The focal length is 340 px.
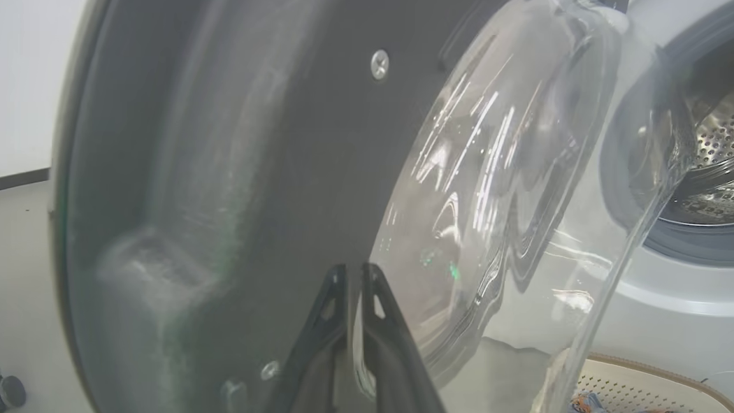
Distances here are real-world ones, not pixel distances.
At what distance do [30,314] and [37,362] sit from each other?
160 millimetres

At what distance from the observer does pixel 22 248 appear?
36.33 inches

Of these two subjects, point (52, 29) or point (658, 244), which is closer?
point (658, 244)

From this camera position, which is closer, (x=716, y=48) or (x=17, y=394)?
(x=716, y=48)

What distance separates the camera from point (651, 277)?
499 mm

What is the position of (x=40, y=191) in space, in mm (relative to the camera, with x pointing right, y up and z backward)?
(-1127, 53, -1159)

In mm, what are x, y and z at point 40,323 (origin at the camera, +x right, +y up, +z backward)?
(-727, -258, -722)

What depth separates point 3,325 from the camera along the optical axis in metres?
0.707

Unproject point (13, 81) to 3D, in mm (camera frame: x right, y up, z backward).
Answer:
(-1129, 404, -1081)

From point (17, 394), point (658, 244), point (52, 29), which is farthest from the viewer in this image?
point (52, 29)

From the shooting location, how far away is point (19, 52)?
1055 millimetres

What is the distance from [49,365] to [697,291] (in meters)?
1.142

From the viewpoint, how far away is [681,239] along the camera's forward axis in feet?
1.529

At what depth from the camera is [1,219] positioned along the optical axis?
1.027m

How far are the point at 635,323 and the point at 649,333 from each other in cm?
3.0

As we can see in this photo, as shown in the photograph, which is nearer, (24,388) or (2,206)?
(24,388)

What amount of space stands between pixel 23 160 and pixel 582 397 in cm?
178.1

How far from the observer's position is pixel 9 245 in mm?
927

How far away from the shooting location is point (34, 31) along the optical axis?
1.045 meters

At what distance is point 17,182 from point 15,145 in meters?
0.137

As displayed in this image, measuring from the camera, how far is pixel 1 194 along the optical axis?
3.758 feet

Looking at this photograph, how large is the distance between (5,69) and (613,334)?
5.740ft

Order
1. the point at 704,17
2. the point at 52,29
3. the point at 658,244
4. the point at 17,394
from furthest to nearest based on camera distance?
1. the point at 52,29
2. the point at 17,394
3. the point at 658,244
4. the point at 704,17
